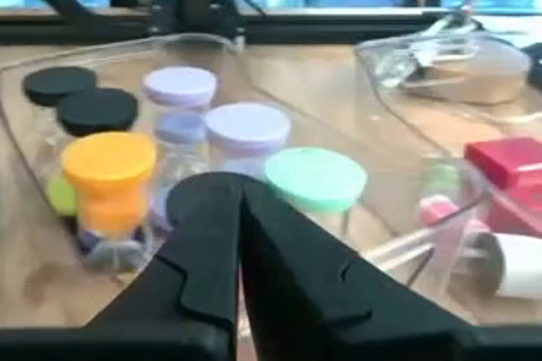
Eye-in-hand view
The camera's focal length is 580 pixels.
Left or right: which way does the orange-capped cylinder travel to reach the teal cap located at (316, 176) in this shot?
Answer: right
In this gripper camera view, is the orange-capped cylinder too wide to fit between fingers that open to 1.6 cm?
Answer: yes
